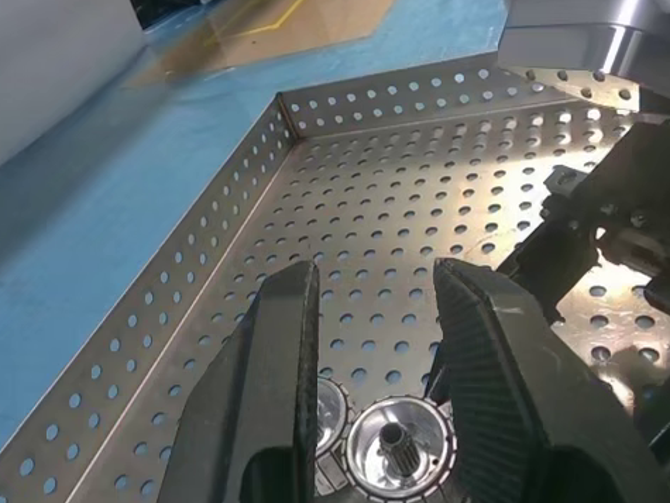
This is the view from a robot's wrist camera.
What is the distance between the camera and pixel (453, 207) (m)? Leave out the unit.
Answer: 0.287
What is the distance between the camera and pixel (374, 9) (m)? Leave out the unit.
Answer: 0.595
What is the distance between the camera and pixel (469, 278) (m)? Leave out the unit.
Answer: 0.089
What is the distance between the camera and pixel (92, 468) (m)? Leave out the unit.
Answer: 0.237
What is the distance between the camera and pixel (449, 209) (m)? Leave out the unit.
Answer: 0.288
